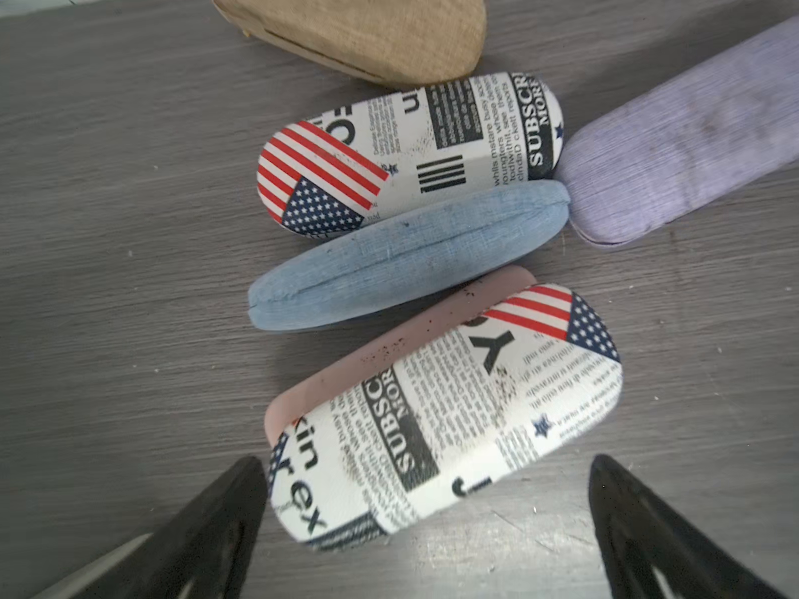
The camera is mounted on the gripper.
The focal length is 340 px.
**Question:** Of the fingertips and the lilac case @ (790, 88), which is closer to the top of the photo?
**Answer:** The lilac case @ (790, 88).

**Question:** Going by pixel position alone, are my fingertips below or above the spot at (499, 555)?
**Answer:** Above.

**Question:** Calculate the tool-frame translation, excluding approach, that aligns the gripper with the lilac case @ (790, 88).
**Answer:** 17.3 centimeters to the right and 9.6 centimeters up.

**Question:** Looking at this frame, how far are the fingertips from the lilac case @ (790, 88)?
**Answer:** Roughly 22.9 centimeters.

